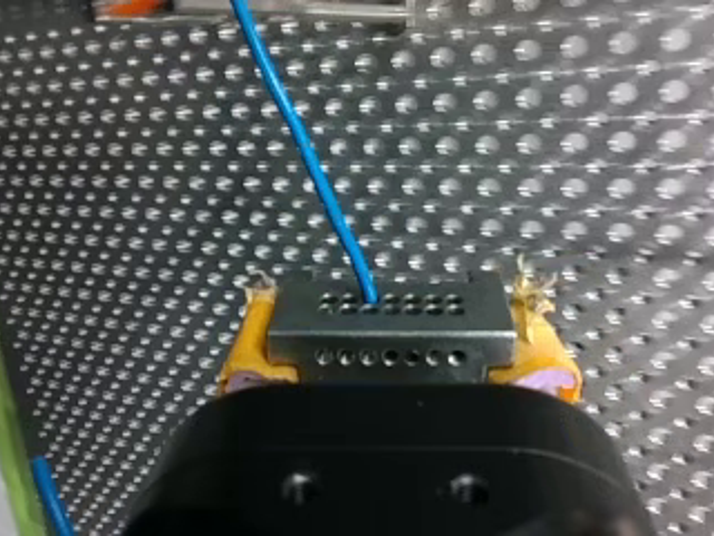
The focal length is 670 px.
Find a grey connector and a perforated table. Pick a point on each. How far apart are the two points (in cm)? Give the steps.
Grey connector: at (387, 320), depth ~ 11.9 cm
Perforated table: at (699, 168), depth ~ 28.1 cm
Offset across the image ~ 14.1 cm
Depth offset = 28.1 - 11.9 = 16.2 cm
Distance = sqrt(offset across the image**2 + depth offset**2) = sqrt(14.1**2 + 16.2**2) = 21.5 cm
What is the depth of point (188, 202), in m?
0.410
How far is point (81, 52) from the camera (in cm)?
40.5
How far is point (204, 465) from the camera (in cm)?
7.6
